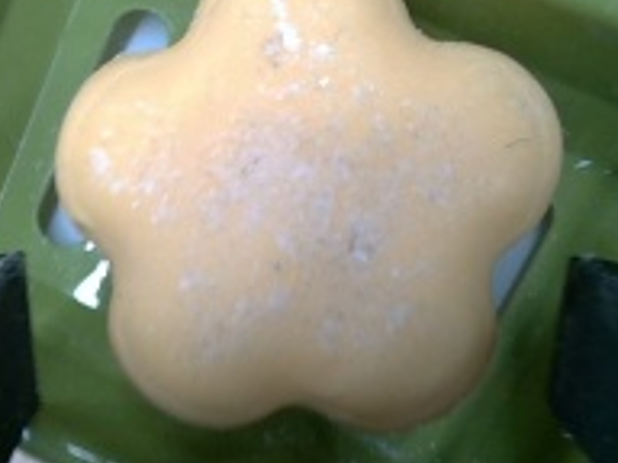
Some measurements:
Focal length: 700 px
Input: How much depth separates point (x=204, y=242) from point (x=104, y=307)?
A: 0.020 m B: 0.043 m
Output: B
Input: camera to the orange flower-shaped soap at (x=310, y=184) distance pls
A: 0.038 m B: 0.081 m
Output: B
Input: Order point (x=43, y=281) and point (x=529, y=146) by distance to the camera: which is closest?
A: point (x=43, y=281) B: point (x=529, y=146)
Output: B
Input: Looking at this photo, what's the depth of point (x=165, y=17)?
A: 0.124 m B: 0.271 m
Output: A
